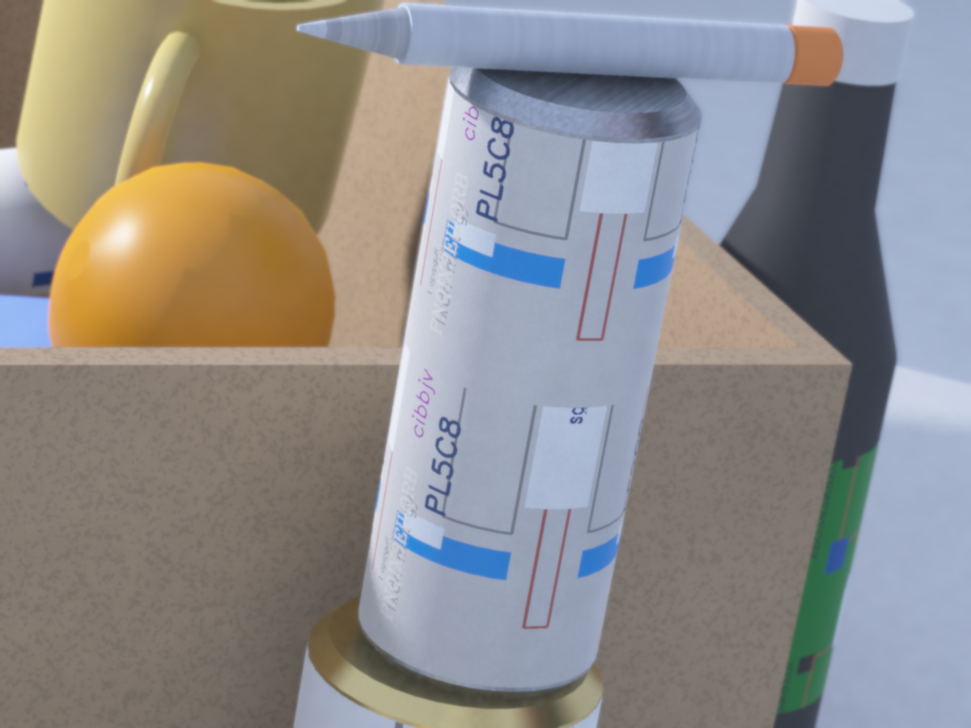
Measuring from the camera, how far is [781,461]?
2.902ft

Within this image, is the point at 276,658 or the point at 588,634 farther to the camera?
the point at 276,658

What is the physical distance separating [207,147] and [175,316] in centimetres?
11.5

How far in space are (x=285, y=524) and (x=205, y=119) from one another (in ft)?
0.607

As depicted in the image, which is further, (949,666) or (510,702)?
(949,666)

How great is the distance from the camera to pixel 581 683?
0.809 metres

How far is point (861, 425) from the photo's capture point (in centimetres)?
97.1

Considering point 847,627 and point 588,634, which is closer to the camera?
point 588,634

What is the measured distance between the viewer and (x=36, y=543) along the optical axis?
32.17 inches

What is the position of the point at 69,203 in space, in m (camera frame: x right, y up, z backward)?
(-0.115, 0.044, -1.020)

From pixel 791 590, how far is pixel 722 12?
334.1 centimetres

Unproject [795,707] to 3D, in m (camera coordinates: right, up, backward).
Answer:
(0.084, -0.093, -1.000)

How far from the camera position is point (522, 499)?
0.773 meters

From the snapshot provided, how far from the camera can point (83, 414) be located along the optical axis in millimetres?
808

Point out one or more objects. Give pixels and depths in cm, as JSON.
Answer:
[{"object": "marker", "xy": [591, 44], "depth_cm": 75.9}, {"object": "mug", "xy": [188, 96], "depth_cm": 98.7}]

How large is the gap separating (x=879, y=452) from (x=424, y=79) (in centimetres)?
27.4

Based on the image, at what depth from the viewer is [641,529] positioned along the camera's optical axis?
2.878 feet

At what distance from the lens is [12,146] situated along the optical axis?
3.957ft
